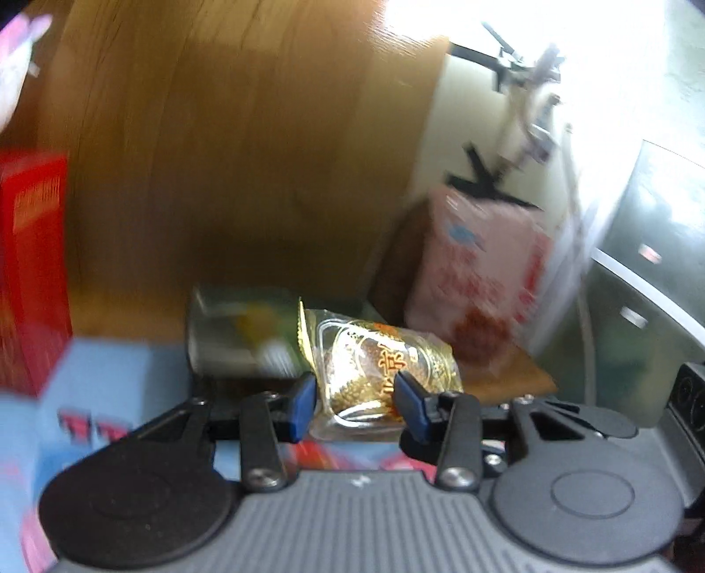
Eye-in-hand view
Input: Guess how far pixel 192,157 is from the lens. Answer in m. No need to be exact. Leave out the unit.
Output: 0.25
Input: Depth to pixel 217,158, please. Answer in m. No need to be exact. Leave out the unit.
Output: 0.26
Input: What is the true 3D distance from pixel 361,91 to pixel 502,150 in m? No need to be exact. Leave out the unit.
Output: 0.22
Input: Checking: how far is pixel 517,333 from my camera right now in m? No need to be exact. Leave out the unit.
Output: 0.43
Input: Less than 0.5m from the camera: is that where pixel 361,91 is? (Y/N)
Output: Y
Input: If you stretched a string from pixel 217,158 straight to pixel 300,115, how long would it be in m? No need to be exact. Leave out the unit.
Output: 0.09
